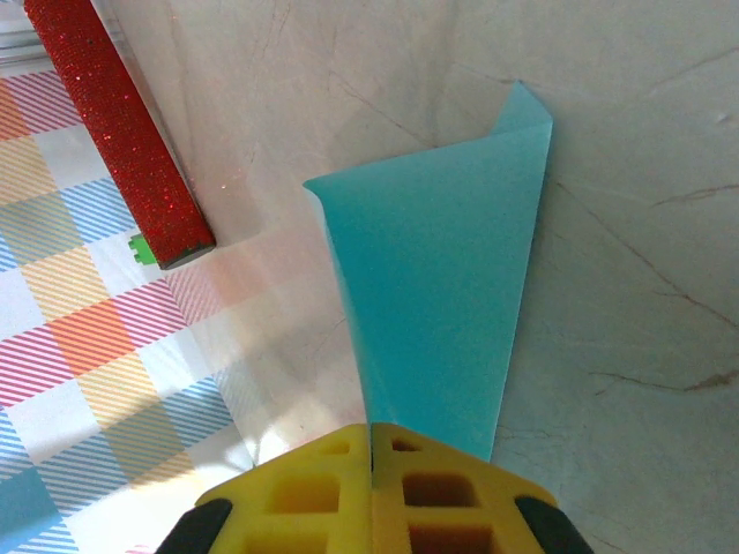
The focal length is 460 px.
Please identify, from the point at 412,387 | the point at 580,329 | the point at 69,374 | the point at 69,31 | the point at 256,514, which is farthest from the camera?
the point at 69,374

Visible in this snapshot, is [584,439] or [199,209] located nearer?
[584,439]

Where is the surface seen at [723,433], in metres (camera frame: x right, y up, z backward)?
(0.061, -0.026, -0.076)

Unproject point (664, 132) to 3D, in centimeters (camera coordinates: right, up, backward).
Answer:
(4.4, 2.1, -6.5)

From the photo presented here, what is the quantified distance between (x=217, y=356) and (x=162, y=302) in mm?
249

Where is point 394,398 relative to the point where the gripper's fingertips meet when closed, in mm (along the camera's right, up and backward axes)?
(6, 4, -25)

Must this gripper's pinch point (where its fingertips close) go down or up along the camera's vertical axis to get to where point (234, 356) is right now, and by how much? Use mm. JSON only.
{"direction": "down", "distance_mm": 38}

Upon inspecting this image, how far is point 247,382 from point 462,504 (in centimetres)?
39.1

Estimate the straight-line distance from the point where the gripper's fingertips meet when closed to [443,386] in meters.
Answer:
0.03

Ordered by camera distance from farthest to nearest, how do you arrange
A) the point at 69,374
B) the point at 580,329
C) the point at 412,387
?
the point at 69,374
the point at 412,387
the point at 580,329

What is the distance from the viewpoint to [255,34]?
150mm

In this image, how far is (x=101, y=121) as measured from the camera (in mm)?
281

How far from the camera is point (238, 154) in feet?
0.68

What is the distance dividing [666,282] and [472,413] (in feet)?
0.20

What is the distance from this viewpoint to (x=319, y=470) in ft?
0.23

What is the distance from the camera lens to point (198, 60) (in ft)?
0.67

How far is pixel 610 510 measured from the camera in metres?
0.10

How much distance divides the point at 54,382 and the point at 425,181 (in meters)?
0.72

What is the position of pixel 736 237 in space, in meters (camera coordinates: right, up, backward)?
(0.052, 0.006, -0.063)

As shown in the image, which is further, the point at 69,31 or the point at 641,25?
the point at 69,31

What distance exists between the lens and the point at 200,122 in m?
0.23

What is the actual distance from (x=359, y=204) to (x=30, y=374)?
71.1 cm

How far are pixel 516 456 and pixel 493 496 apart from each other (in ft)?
0.24

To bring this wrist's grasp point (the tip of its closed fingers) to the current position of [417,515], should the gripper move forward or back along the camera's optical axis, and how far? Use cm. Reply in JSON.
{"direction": "back", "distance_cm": 3.3}

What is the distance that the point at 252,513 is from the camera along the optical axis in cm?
6.1

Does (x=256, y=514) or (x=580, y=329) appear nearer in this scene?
(x=256, y=514)

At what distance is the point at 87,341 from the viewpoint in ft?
2.17
